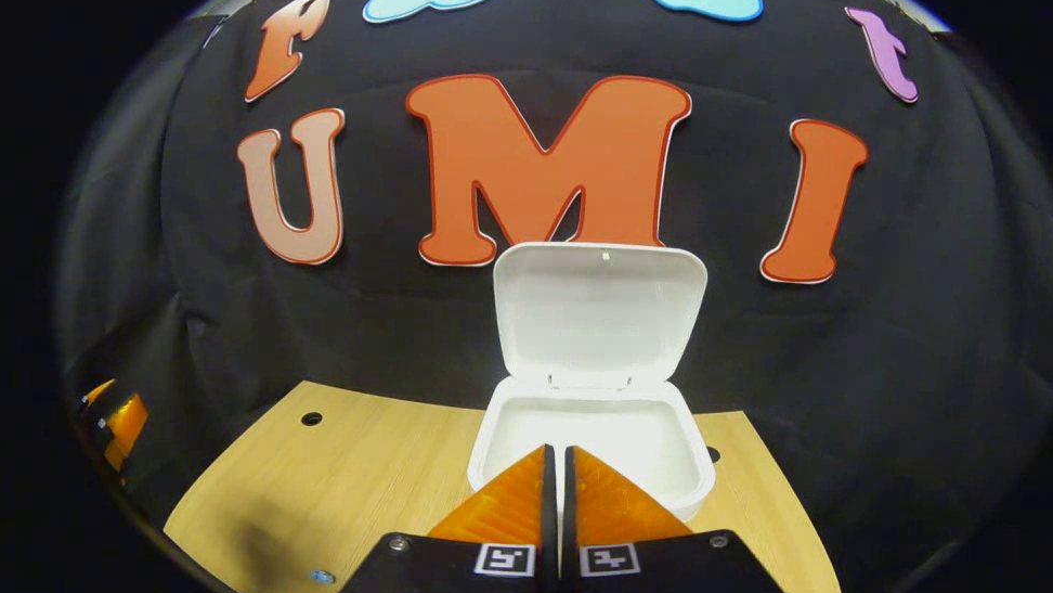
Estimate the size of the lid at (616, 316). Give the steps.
Real span: about 20.2 cm
Edges: (497, 311), (695, 320)
Apparent span = sqrt((695 - 497)^2 + (320 - 311)^2) = 198 px
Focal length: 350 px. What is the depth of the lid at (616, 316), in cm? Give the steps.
Depth = focal length * real span / apparent span = 350 * 20.2 / 198 = 35.7 cm
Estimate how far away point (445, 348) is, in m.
0.58
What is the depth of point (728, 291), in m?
0.48
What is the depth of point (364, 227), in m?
0.46
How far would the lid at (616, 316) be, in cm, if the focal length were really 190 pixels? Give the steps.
Depth = focal length * real span / apparent span = 190 * 20.2 / 198 = 19.4 cm
